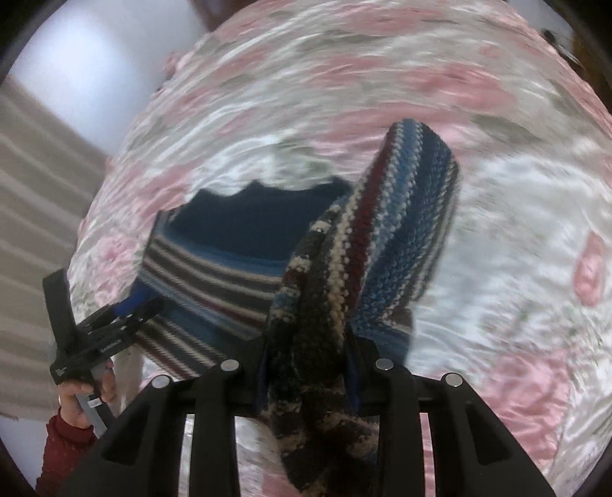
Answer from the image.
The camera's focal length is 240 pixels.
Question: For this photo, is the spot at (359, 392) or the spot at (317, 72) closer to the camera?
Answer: The spot at (359, 392)

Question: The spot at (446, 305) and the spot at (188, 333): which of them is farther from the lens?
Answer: The spot at (188, 333)

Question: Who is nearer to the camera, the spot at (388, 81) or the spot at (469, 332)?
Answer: The spot at (469, 332)

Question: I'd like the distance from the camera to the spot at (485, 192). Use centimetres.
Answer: ~19.9 cm

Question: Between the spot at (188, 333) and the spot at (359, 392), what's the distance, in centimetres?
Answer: ~27.3 cm

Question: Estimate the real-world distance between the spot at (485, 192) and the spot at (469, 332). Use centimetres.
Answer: ~15.6 cm

